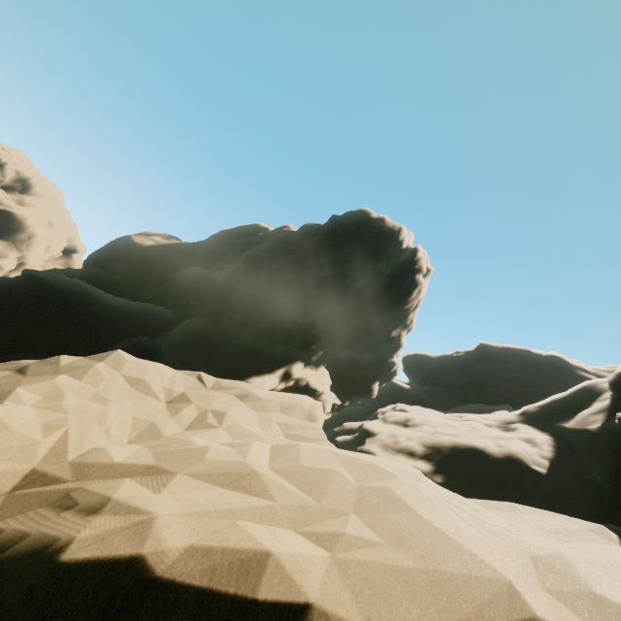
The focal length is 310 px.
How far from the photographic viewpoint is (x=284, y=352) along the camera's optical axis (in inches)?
1001

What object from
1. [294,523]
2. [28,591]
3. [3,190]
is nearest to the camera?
[28,591]

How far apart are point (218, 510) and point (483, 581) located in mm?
1832

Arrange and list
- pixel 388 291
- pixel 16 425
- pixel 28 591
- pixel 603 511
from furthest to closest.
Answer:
pixel 388 291 → pixel 603 511 → pixel 16 425 → pixel 28 591

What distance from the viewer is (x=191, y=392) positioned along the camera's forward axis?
4.73 m

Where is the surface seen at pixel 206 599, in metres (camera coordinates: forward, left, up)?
(1.72, 0.58, -1.60)

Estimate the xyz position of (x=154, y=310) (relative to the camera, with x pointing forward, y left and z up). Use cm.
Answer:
(2772, 1390, 4)

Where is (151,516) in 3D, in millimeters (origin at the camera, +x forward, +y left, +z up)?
(2086, 1066, -1385)

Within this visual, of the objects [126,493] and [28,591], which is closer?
[28,591]

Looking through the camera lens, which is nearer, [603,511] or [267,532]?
[267,532]

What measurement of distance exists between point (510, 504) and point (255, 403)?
3.71 metres

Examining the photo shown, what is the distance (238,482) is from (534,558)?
7.88 ft

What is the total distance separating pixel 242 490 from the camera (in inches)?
101

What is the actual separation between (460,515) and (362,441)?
2517cm

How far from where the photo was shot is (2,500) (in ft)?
7.73

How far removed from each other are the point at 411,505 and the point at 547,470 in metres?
24.6

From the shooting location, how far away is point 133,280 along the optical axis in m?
36.4

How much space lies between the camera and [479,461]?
22562 millimetres

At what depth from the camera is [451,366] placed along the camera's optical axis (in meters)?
54.8

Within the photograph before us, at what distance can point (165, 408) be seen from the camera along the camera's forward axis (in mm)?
4230

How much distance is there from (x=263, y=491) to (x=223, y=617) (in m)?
0.90

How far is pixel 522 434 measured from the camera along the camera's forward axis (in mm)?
24641

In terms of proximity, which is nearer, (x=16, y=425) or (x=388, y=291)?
(x=16, y=425)
